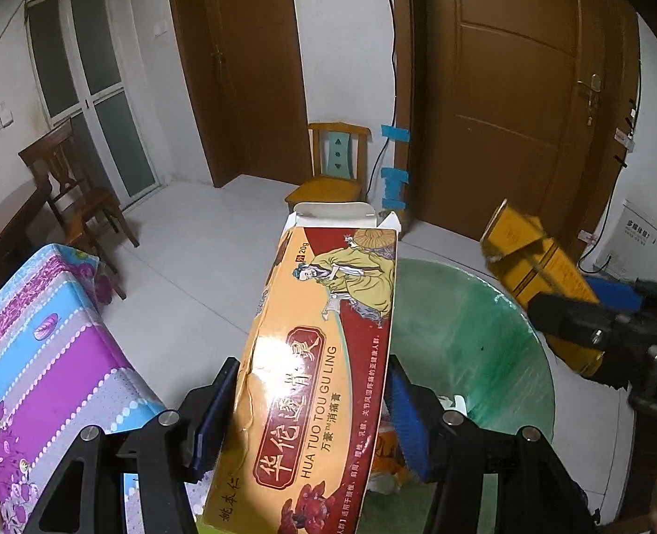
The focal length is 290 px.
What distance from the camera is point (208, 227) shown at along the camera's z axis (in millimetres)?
1494

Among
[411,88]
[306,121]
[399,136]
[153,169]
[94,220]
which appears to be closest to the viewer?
[411,88]

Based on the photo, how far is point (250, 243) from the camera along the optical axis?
1357mm

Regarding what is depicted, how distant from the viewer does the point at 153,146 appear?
5.848ft

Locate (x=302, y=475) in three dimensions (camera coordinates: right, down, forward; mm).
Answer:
(-7, 62, 68)

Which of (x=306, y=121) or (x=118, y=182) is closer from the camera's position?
(x=306, y=121)

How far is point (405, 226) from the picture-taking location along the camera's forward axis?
1285 mm

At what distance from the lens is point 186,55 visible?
46.31 inches

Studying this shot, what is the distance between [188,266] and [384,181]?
99.1cm

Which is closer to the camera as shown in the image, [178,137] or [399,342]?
[399,342]

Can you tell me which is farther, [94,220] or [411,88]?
[94,220]

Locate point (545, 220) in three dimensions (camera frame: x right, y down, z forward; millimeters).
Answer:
(992, -230, 1006)

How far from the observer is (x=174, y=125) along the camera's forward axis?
1634 millimetres

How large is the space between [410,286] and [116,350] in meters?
0.27

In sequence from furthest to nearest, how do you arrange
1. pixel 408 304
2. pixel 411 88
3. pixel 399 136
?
pixel 399 136, pixel 411 88, pixel 408 304

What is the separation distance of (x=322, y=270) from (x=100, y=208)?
1.70 m

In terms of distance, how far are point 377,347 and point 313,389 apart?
1.04 inches

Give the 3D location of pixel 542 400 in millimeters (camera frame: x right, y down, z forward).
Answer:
(170, 99, 157)

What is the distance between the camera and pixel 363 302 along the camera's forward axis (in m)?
0.10

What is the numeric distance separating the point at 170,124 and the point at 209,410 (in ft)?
7.28

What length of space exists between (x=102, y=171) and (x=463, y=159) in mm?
2315

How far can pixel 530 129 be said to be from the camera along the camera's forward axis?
827mm

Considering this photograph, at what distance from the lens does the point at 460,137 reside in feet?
3.39
